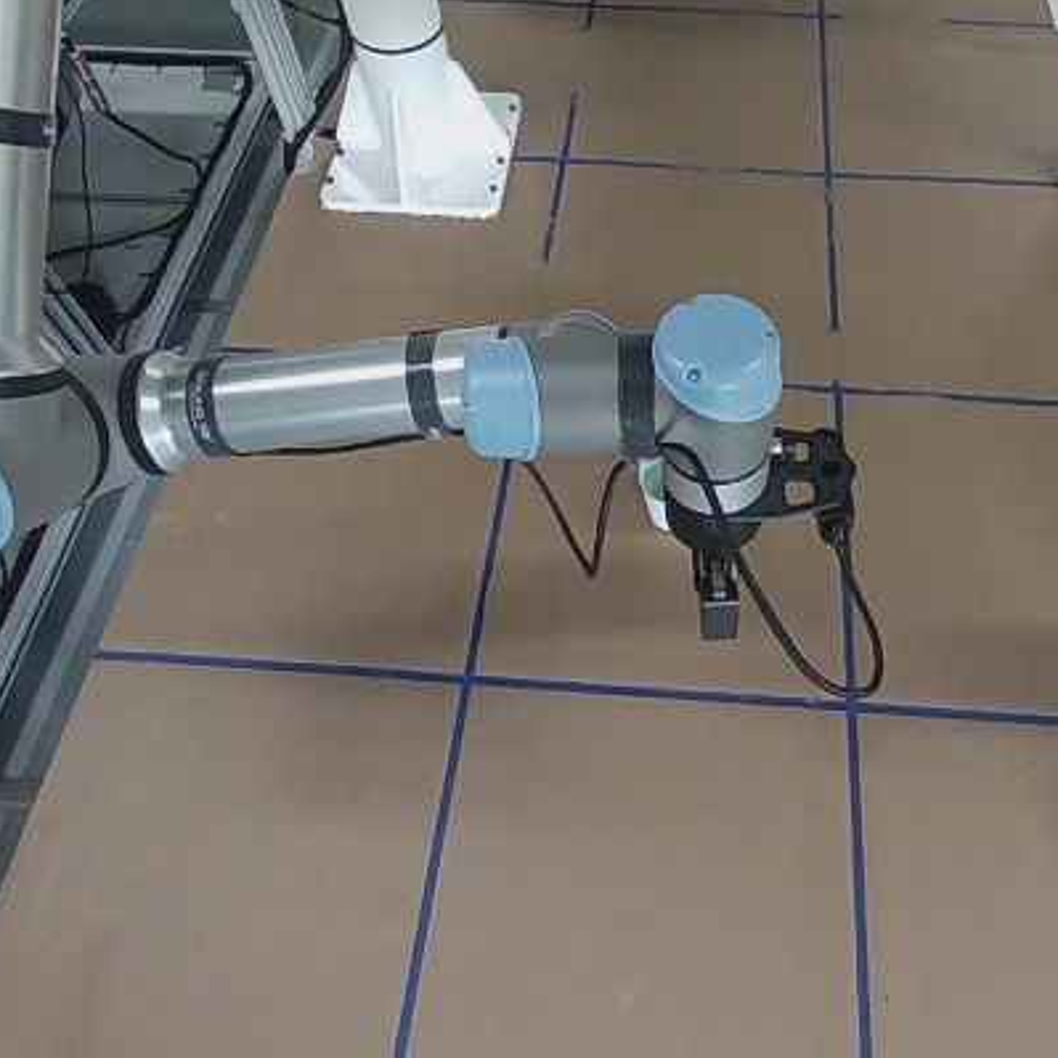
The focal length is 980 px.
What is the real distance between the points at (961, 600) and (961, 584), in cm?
2.0
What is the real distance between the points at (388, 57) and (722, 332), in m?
0.91
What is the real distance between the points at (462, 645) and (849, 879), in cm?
44.8
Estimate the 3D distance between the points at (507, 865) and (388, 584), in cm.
32.6
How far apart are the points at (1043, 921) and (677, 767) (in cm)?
35.9
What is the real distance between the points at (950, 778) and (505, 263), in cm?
84.8
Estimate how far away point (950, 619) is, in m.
1.06
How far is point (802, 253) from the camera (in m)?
1.37
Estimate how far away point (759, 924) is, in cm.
89.4
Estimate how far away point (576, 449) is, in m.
0.60
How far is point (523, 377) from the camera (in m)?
0.58
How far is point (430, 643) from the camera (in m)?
1.04
